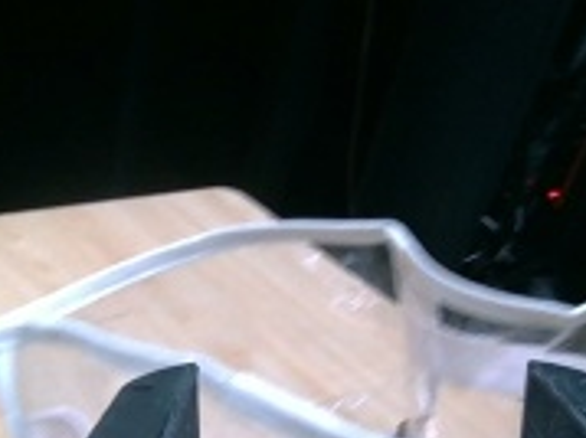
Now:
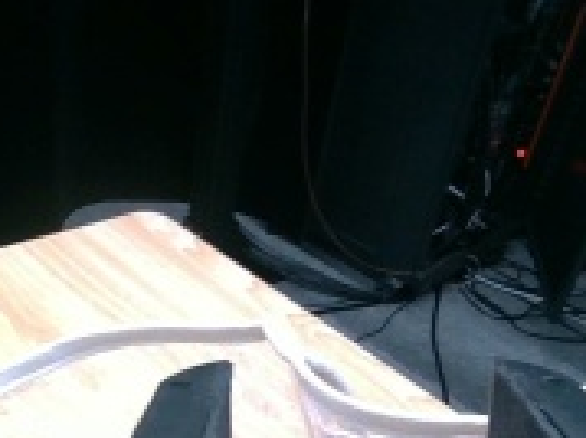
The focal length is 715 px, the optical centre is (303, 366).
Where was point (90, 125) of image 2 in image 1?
[151, 125]
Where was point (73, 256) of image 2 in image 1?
[162, 218]
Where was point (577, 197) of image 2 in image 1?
out of view
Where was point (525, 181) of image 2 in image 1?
[556, 220]
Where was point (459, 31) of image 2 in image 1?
[509, 68]
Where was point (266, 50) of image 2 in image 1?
[324, 71]
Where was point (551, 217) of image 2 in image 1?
[578, 256]
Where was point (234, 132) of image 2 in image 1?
[285, 145]
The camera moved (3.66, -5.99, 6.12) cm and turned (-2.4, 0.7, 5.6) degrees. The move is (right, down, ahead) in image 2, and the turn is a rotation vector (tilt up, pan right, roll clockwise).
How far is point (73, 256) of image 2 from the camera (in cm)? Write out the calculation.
Same point in image 1: (162, 218)
Lens distortion: small
With the camera's turn undone = (162, 218) rotated by (2.4, -0.7, -5.6) degrees = (136, 201)
Parallax in x = 136 - 73 = 63 px
Pixels from centre = 136 - 303 = -167 px
Depth = (focal length * move right - pixels from centre * move ahead) / parallax = (715 * 3.66 - (-167) * 6.12) / 63 = (2616.9 - (-1022.04)) / 63 = 3638.94 / 63 = 57.8 cm
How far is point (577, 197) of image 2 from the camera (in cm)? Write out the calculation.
Same point in image 1: out of view, so can't triangulate
Depth by eye: about 172.5 cm
